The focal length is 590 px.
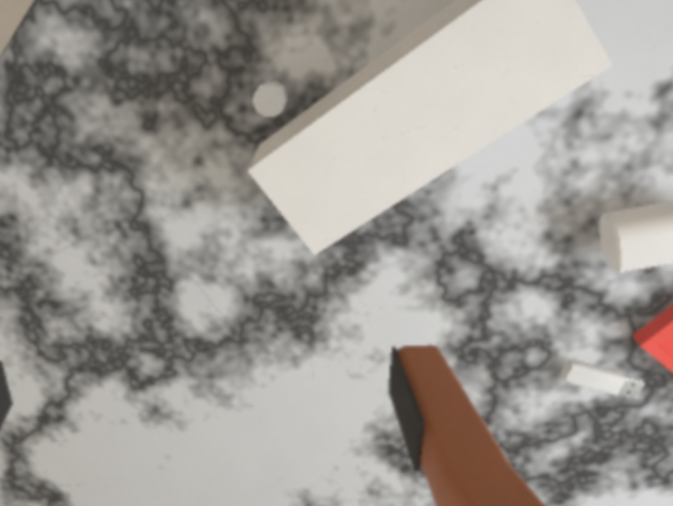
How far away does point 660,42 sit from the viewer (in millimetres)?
304

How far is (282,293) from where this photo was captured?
1.183 feet

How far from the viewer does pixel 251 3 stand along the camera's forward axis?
29.1 centimetres

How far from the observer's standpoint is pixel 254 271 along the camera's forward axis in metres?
0.354

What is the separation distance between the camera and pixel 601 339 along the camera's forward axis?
0.374 metres

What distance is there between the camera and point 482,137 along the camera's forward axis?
272 millimetres

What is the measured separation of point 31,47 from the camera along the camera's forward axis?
296 millimetres
